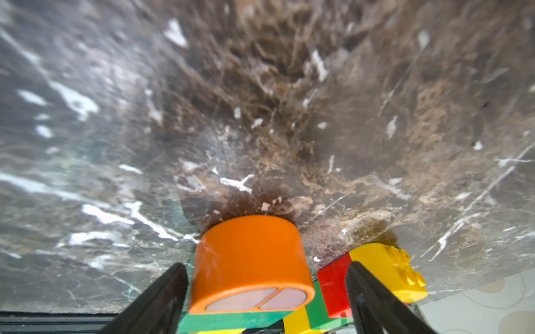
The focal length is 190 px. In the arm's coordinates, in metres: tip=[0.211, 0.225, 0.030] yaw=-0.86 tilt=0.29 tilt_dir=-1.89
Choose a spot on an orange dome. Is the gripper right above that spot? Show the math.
Orange dome: at (248, 260)
Spot straight below the gripper: (267, 272)
Gap right in the image ≈ -0.008 m
Gap up in the image ≈ 0.018 m
Image right, in the arm's axes = (cos(yaw), sin(yaw)) = (cos(-0.86), sin(-0.86)) = (0.652, -0.758)
Image up, in the arm's axes = (-sin(yaw), cos(yaw)) = (0.758, 0.652)
Move = gap right * image right + gap up * image up = -0.008 * (0.652, -0.758) + 0.018 * (0.758, 0.652) = (0.008, 0.018) m
New position = tip + move = (0.211, 0.225) + (0.008, 0.018) = (0.219, 0.243) m
Distance to move = sqrt(0.008^2 + 0.018^2) = 0.01970 m
Lined up (within 0.02 m)? 0.01970 < 0.02, so yes
